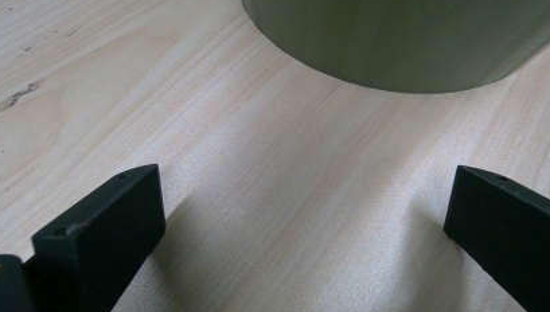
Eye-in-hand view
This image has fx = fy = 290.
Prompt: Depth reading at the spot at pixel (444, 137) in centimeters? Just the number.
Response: 11.2

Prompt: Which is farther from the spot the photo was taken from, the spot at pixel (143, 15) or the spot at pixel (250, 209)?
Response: spot at pixel (143, 15)

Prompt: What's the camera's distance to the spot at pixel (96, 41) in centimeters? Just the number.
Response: 13.7

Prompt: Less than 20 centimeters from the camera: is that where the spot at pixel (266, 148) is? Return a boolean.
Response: True

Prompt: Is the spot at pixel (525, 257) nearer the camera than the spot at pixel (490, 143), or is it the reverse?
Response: spot at pixel (525, 257)

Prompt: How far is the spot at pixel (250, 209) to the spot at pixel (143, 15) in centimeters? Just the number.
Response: 11.4

